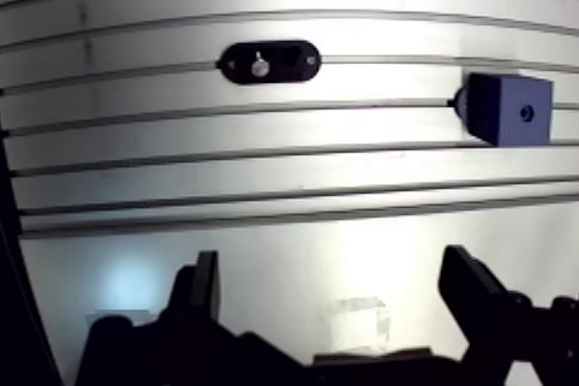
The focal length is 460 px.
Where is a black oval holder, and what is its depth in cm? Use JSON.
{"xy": [268, 61], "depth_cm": 45.9}
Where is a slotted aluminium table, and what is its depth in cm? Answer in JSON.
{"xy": [224, 168], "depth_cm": 50.9}
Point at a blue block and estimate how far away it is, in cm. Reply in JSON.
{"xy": [508, 107], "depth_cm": 42.2}
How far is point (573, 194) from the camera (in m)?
0.533
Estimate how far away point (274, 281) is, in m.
0.545
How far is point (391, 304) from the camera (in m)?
0.563
